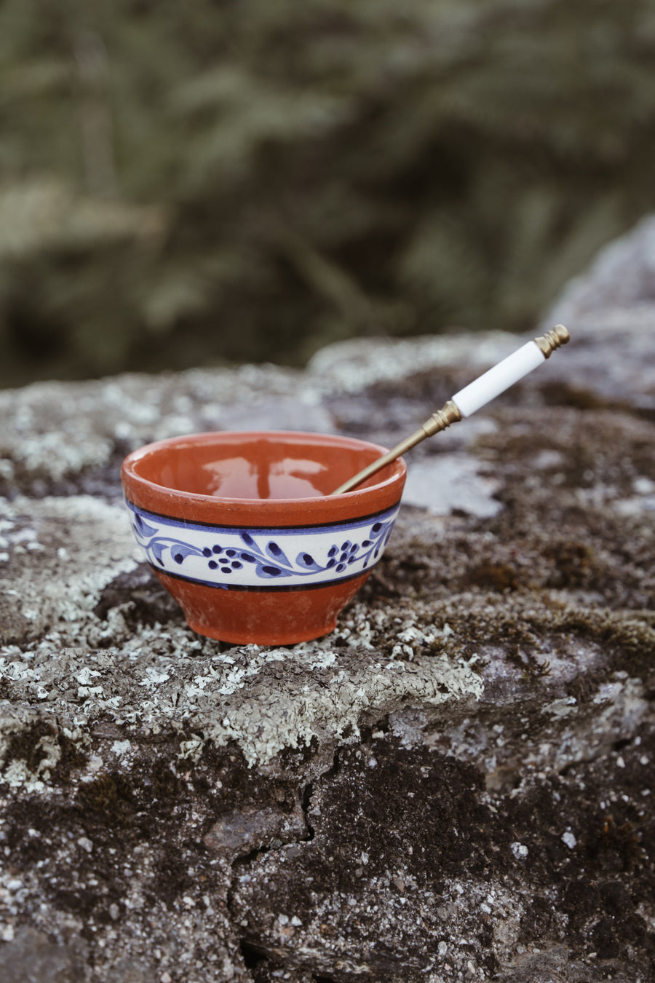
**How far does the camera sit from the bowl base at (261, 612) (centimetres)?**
47.2 cm

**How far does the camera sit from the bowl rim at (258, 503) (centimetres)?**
44.7 cm

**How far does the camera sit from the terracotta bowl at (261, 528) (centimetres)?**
44.8 cm

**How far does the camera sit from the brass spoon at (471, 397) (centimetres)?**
46.9 cm

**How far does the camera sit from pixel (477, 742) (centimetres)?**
48.6 cm

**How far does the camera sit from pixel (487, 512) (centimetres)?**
65.1 cm

